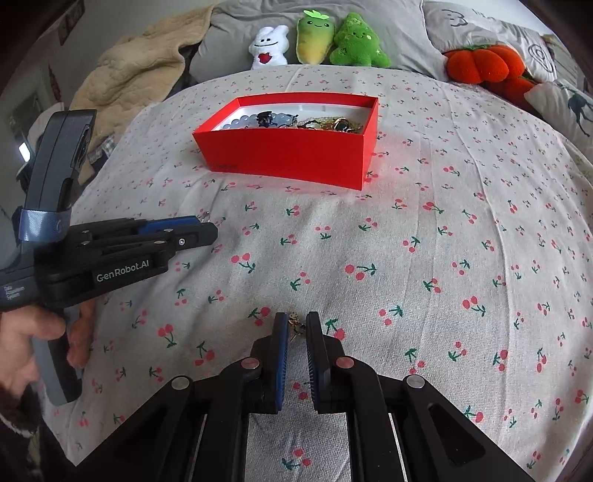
Input: Which is closer to where the photo was taken from, point <403, 240> or point <308, 114>?
Output: point <403, 240>
Input: Farther one, point <270, 72> or point <410, 234>?
Output: point <270, 72>
Input: Next, the distance between point <189, 290> and point <403, 240>. Answer in millimetres.
Output: 154
Input: Does point <455, 202> appear deeper in the image than point <239, 107>?
Output: No.
Input: the camera and point <189, 290> more than 400 mm apart?
Output: No.
Input: how far apart point <270, 72> and point <455, 202>
Answer in millimetres.
Output: 459
Input: If you measured straight from point <239, 107> to point <410, 234> with a ruler, what would you get? Answer in millimetres.
Output: 256
